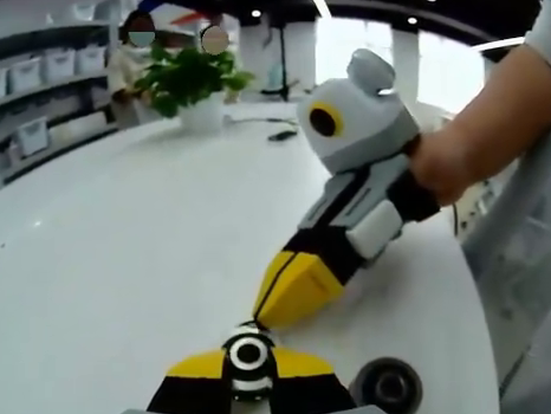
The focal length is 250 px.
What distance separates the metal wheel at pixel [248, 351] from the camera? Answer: 11.6 cm
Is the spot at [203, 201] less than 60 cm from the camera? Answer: Yes
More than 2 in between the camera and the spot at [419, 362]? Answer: Yes
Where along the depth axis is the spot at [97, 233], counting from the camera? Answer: 24.2 cm
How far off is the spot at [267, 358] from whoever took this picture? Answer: 11.0 cm
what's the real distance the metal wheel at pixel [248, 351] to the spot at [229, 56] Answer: 79.1 cm
